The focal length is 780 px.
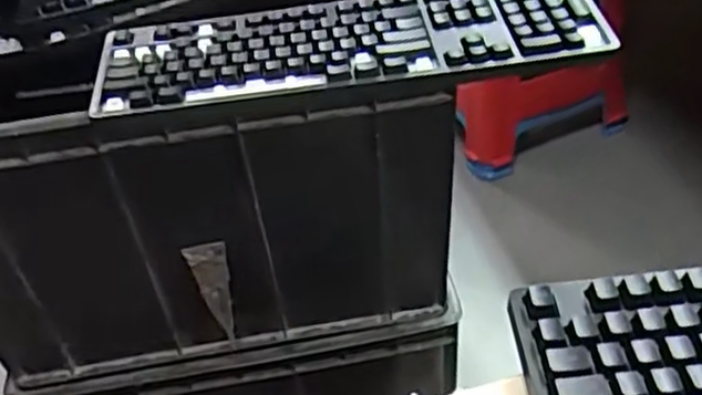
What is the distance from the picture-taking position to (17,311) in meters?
0.826

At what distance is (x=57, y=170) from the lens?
2.309ft

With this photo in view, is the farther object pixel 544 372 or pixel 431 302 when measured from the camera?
pixel 431 302

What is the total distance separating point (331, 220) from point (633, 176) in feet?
4.056

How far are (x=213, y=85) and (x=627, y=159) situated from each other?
1.391m

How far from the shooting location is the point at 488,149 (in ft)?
5.656

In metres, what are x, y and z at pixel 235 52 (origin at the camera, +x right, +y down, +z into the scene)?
(-0.103, -0.129, 0.684)

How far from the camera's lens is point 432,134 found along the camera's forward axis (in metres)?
0.742

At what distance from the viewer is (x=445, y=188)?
2.669 ft

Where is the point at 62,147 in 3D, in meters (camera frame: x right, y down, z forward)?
(-0.254, -0.044, 0.681)

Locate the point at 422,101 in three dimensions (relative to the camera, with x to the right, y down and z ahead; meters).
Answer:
(0.064, -0.087, 0.696)

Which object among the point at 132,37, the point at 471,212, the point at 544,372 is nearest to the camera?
the point at 544,372

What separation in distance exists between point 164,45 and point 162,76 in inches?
1.87

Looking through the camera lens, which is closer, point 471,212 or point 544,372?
point 544,372

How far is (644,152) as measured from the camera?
5.947ft

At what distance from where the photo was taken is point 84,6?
79.6 cm

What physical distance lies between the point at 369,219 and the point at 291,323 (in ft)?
0.577

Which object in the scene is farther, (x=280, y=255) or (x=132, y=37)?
(x=280, y=255)

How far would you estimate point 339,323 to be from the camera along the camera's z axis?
0.927 meters

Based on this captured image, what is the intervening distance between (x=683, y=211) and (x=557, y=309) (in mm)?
1655

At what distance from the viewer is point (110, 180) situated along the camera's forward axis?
724 millimetres

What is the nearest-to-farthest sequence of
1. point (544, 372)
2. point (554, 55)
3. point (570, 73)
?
point (544, 372) → point (554, 55) → point (570, 73)

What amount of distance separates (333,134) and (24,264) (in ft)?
1.133
